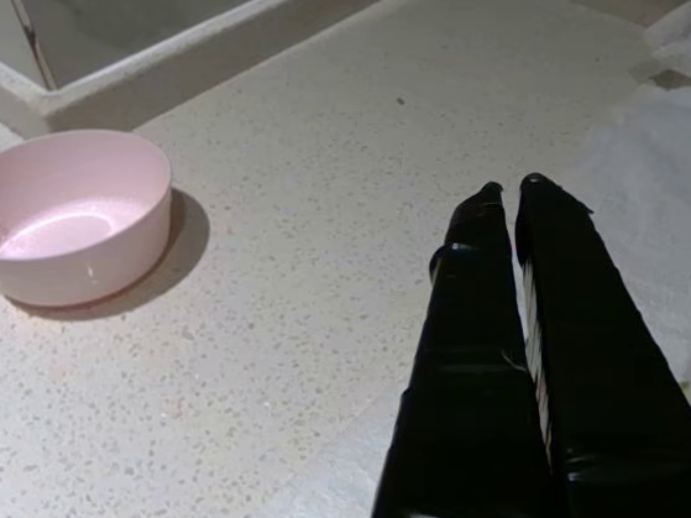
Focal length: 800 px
Pixel column 16, row 493 and pixel column 521, row 53 differ in depth, and the closer of them is pixel column 16, row 493.
The distance between the lens and pixel column 189, row 186 is 0.537 m.
The depth of pixel column 340, row 57 is 0.643 m.
The scene depth at pixel column 679, row 78 is 0.562 m.
The scene depth at pixel column 80, row 42 is 0.548 m.
Pixel column 188, row 30 is at a depth of 0.601 m.
